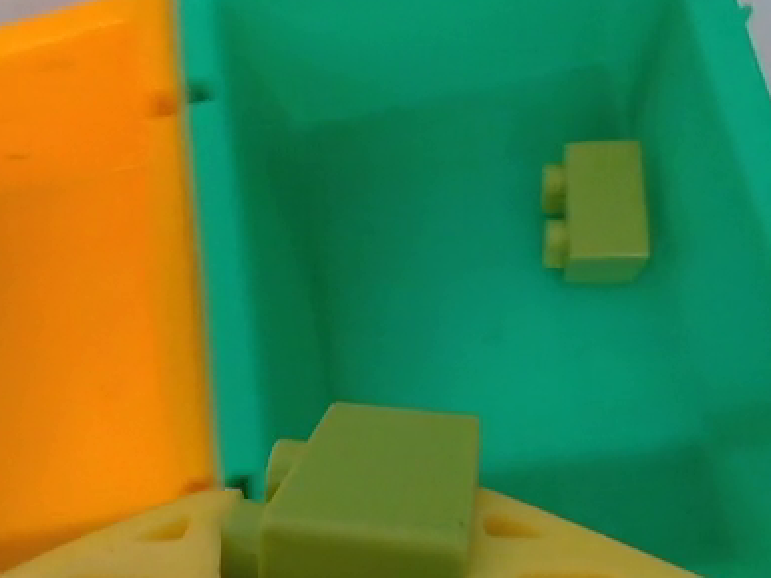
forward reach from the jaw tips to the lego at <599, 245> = 0.108 m.
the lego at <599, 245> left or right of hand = Right.
